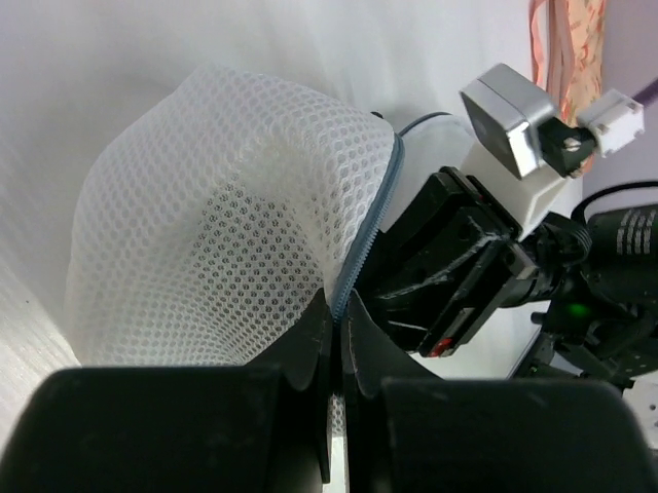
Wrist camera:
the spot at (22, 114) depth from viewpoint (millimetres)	148
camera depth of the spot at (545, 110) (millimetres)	168
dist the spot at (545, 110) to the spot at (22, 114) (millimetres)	207
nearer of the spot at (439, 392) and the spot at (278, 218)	spot at (439, 392)
